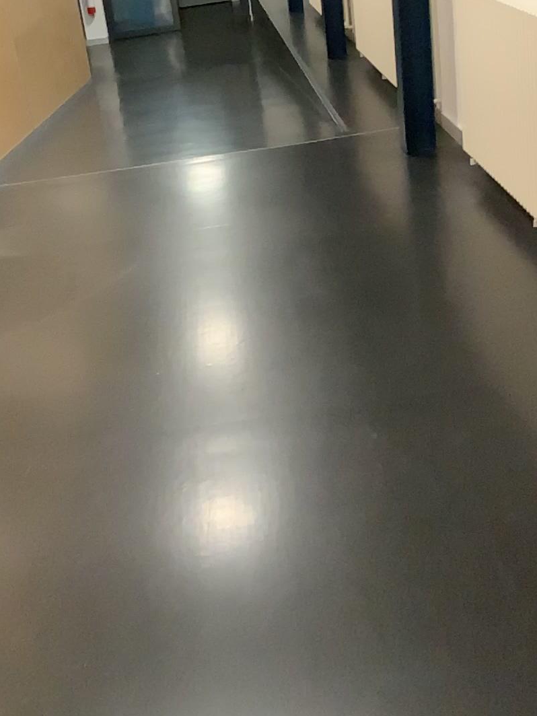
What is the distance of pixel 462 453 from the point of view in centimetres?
271

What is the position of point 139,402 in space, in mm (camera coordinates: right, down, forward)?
(-386, 134, 3201)

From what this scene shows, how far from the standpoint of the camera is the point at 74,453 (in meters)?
2.96

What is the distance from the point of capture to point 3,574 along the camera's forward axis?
247 centimetres

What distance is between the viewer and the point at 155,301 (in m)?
3.95

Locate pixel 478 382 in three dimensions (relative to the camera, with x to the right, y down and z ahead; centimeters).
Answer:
(59, 7, 305)

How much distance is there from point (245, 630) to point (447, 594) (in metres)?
0.42

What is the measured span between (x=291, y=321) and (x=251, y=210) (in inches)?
52.0

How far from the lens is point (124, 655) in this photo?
216 centimetres

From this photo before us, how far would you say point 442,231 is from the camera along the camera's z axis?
13.9 ft

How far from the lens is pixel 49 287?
14.0 ft

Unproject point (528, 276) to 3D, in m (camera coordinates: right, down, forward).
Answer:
(0.90, -0.28, 3.73)

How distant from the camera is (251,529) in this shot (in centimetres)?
253

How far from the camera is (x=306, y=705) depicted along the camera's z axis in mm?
1979
